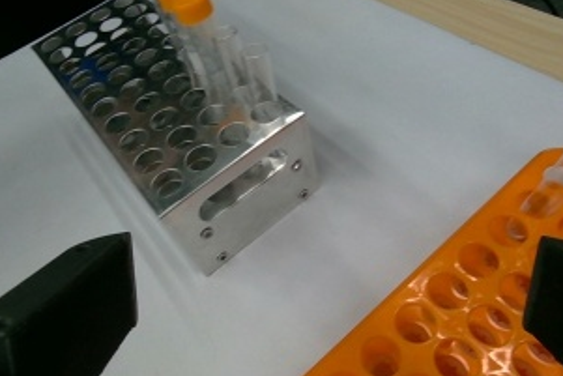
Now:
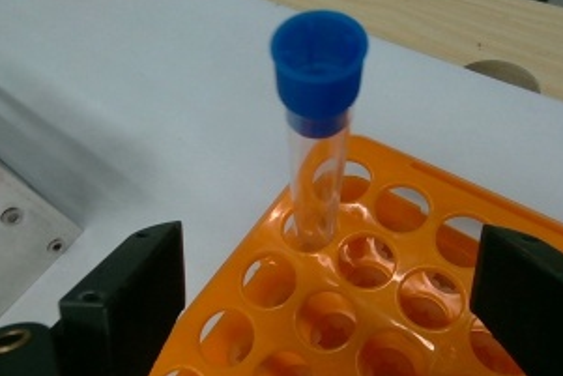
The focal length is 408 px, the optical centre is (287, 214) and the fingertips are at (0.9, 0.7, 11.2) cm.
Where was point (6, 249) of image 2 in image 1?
[284, 188]
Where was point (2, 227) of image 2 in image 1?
[290, 172]
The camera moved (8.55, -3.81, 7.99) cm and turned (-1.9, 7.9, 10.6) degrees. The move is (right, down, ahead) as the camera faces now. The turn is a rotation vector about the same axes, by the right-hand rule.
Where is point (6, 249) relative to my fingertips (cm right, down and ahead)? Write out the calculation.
Same point in image 1: (284, 188)
Lens distortion: small
Corrected for the turn = (284, 188) rotated by (1.9, -7.9, -10.6) degrees = (221, 180)
Shift in x = 221 - 6 = 215 px
Pixels from centre = 221 - 287 = -66 px
Depth = (focal length × move right - pixels from centre × move ahead) / shift = (408 × 8.55 - (-66) × 7.99) / 215 = (3488.4 - (-527.34)) / 215 = 4015.74 / 215 = 18.7 cm
Right of the camera = (x - centre x) × depth / focal length = (6 - 287) × 18.7 / 408 = -12.9 cm
Down from the camera = (y - centre y) × depth / focal length = (249 - 214) × 18.7 / 408 = 1.6 cm
From the fingertips = (right, down, depth) - fingertips = (-12.9, 1.6, 18.7) - (0.9, 0.7, 11.2) = (-13.8, 0.9, 7.5) cm
Between the fingers? no
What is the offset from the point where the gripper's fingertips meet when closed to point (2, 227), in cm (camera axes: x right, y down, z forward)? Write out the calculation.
Same point in image 1: (290, 172)
Lens distortion: small
Corrected for the turn = (290, 172) rotated by (1.9, -7.9, -10.6) degrees = (224, 163)
Shift in x = 224 - 2 = 222 px
Pixels from centre = 224 - 287 = -63 px
Depth = (focal length × move right - pixels from centre × move ahead) / shift = (408 × 8.55 - (-63) × 7.99) / 222 = (3488.4 - (-503.37)) / 222 = 3991.77 / 222 = 18.0 cm
Right of the camera = (x - centre x) × depth / focal length = (2 - 287) × 18.0 / 408 = -12.6 cm
Down from the camera = (y - centre y) × depth / focal length = (227 - 214) × 18.0 / 408 = 0.6 cm
From the fingertips = (right, down, depth) - fingertips = (-12.6, 0.6, 18.0) - (0.9, 0.7, 11.2) = (-13.5, -0.1, 6.8) cm
Between the fingers? no
